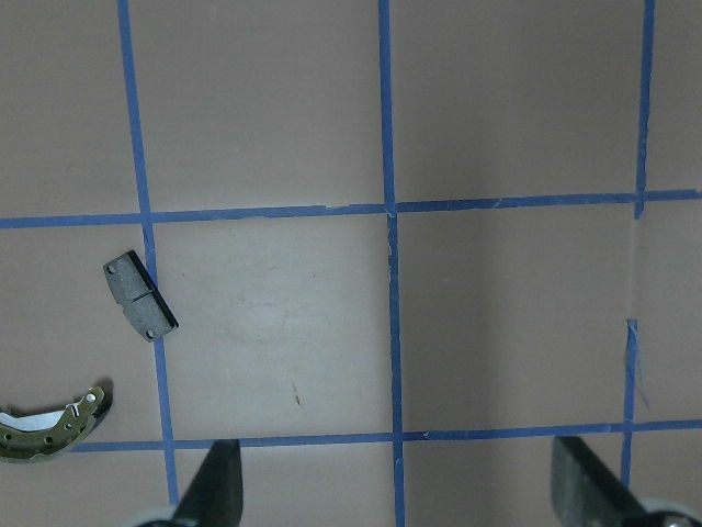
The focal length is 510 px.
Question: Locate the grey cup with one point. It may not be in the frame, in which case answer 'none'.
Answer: none

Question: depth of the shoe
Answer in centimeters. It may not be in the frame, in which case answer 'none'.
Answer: 51.3 cm

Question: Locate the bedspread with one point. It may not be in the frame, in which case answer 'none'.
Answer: none

